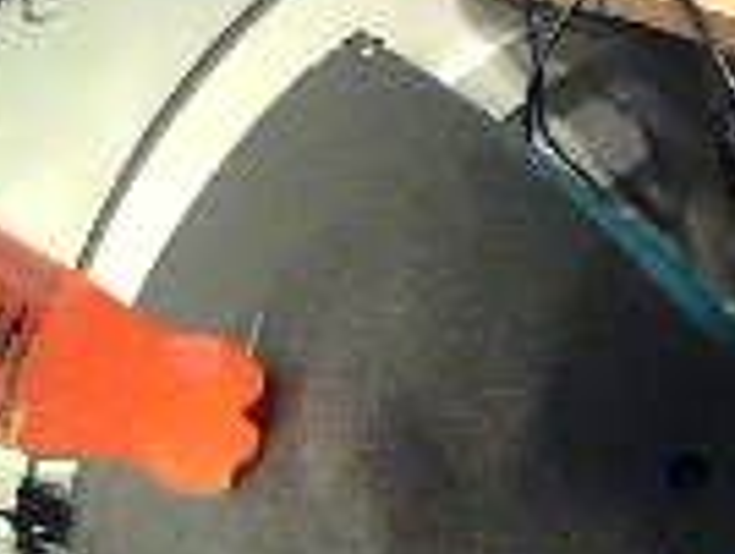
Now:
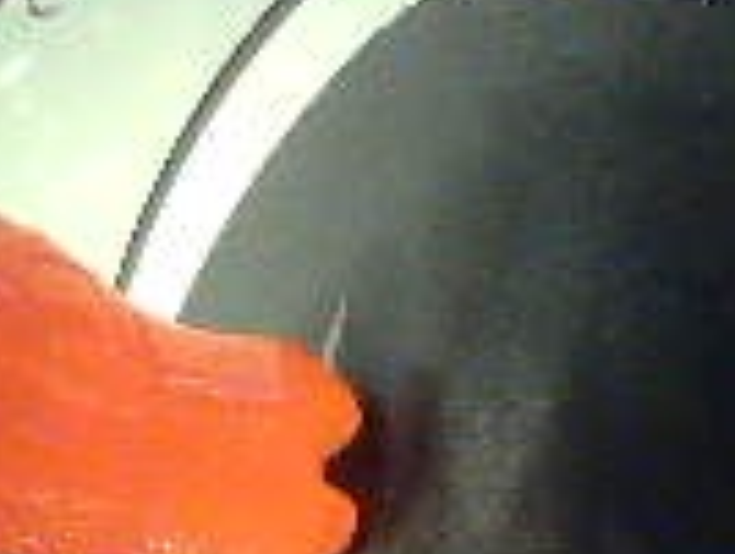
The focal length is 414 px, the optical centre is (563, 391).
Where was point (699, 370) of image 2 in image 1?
[408, 345]
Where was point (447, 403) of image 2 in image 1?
[308, 371]
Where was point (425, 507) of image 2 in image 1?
[293, 429]
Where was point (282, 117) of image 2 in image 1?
[221, 133]
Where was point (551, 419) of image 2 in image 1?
[350, 374]
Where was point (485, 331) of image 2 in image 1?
[330, 330]
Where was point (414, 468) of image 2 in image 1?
[290, 409]
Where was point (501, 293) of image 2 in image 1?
[340, 307]
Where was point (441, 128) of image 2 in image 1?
[330, 184]
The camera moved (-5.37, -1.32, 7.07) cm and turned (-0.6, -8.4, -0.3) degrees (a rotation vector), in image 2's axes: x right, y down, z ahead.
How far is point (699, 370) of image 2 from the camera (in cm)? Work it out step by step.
Same point in image 1: (408, 345)
Lens distortion: small
With the camera's turn undone = (408, 345) rotated by (0.6, 8.4, 0.3) degrees = (474, 342)
Parallax in x = 474 - 699 = -225 px
Pixels from centre = 474 - 563 = -89 px
Depth = (focal length * move right - pixels from centre * move ahead) / parallax = (414 * (-5.37) - (-89) * 7.07) / (-225) = (-2223.18 - (-629.23)) / (-225) = -1593.95 / (-225) = 7.1 cm
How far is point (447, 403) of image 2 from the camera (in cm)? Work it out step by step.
Same point in image 1: (308, 371)
Lens distortion: too large to triangulate
Estimated depth ≈ 9.6 cm
